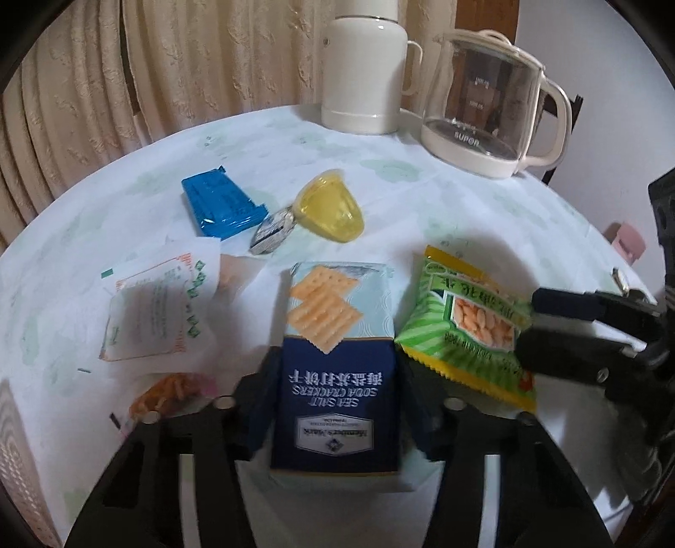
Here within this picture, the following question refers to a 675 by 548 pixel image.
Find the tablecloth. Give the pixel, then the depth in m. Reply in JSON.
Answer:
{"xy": [422, 198], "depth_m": 0.219}

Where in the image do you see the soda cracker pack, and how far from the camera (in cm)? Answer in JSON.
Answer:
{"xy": [336, 367], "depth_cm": 10.5}

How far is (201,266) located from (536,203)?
354mm

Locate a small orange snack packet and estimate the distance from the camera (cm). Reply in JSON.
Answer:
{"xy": [167, 392], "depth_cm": 9.5}

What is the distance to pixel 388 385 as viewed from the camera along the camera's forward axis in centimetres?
10.0

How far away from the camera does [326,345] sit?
112 mm

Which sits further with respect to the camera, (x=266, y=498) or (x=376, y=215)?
(x=376, y=215)

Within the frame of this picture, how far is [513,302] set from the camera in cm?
13.7

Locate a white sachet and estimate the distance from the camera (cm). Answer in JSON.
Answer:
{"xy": [156, 312], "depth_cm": 11.1}

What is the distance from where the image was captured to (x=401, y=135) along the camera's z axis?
0.326 meters

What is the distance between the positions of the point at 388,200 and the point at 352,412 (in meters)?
0.178

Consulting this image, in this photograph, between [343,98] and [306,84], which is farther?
[306,84]

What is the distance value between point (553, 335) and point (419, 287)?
0.083 meters

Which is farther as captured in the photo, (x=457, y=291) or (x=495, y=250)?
(x=495, y=250)

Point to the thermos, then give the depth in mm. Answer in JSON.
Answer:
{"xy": [363, 68], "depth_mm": 246}

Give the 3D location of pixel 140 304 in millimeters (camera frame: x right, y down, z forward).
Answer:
(-112, 11, 116)

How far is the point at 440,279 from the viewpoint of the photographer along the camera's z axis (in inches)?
5.50

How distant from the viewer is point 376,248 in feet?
0.578

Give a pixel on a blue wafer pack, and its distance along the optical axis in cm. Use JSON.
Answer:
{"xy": [220, 207], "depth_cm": 17.1}

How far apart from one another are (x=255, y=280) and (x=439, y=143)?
0.896ft

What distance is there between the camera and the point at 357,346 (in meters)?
0.112

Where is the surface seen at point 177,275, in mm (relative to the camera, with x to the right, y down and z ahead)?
(-91, -6, 126)

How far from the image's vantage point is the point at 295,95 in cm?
69.8
